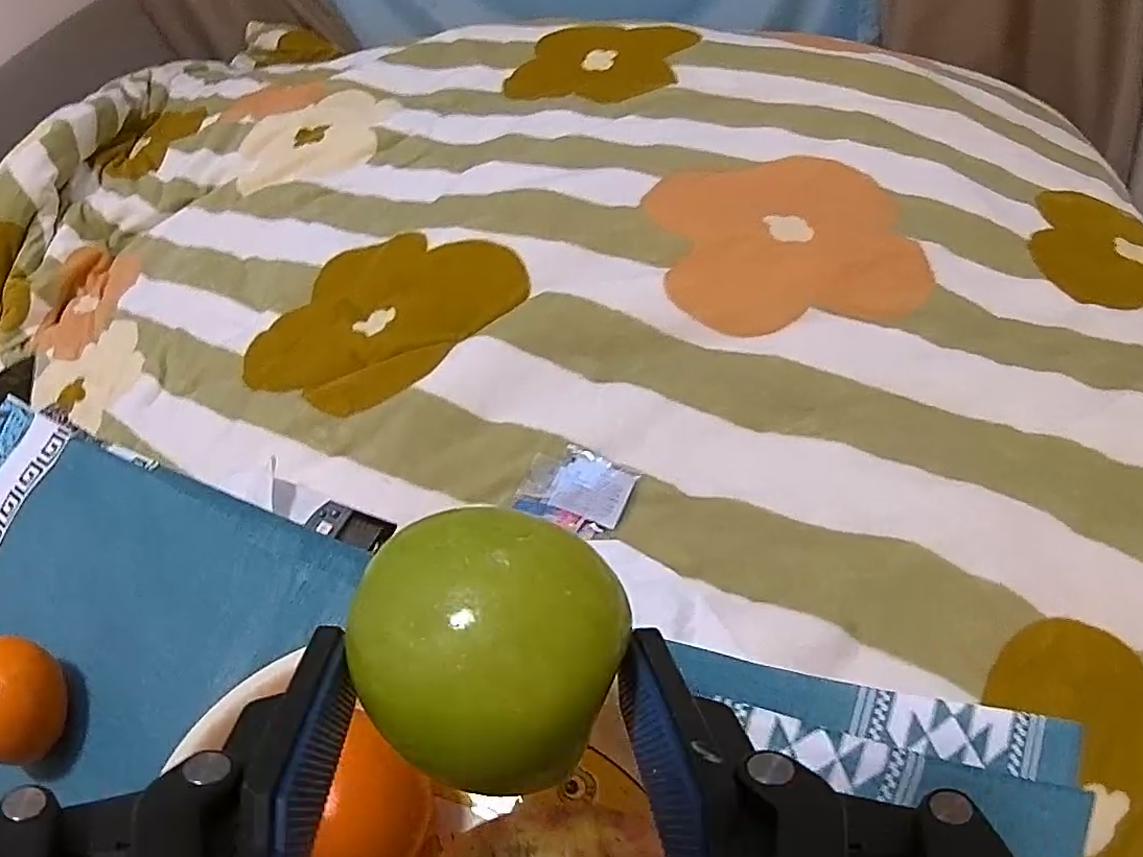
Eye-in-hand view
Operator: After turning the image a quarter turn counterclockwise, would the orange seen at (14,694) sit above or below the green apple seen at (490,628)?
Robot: Below
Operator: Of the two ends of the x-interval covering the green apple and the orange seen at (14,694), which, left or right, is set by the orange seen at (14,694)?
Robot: Left
